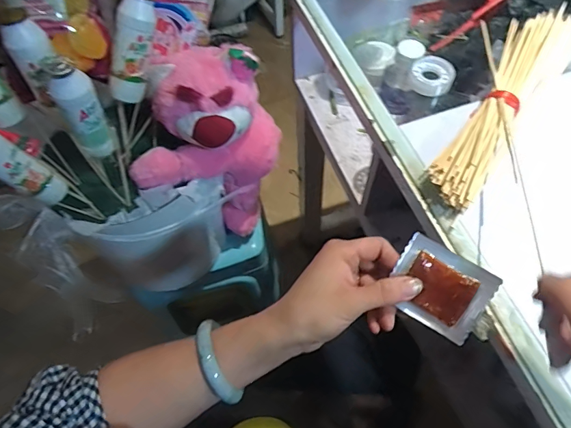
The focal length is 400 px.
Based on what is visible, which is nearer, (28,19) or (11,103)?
(28,19)

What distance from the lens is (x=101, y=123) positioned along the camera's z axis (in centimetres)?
42.2

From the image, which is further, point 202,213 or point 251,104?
point 202,213

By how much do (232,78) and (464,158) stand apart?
10.98 inches

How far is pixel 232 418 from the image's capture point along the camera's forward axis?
0.445 metres

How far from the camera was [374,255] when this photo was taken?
32.4cm

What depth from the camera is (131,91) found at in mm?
454

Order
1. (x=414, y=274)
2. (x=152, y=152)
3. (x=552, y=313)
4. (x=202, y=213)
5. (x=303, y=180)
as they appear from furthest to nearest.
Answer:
(x=303, y=180) → (x=202, y=213) → (x=152, y=152) → (x=414, y=274) → (x=552, y=313)

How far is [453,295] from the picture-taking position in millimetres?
306

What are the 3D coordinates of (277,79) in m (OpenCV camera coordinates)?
(-0.028, -0.522, 1.567)

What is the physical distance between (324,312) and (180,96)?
302 millimetres

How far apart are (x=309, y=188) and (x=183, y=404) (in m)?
0.682

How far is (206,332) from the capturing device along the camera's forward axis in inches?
13.28

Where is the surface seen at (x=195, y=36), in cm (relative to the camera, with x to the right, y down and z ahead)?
(-11.3, -22.4, 51.0)

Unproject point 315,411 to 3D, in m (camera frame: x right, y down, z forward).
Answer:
(0.035, 0.224, 0.458)

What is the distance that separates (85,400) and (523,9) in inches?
27.27

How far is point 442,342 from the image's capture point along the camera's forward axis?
0.502 meters

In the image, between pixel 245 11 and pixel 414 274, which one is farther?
pixel 245 11

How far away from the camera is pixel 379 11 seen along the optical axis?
0.669 m

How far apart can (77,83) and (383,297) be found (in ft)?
1.097

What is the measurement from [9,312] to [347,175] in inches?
47.28

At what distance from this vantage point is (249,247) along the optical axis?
0.765 metres

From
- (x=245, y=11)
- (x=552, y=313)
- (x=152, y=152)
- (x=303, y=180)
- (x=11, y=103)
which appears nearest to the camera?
(x=552, y=313)
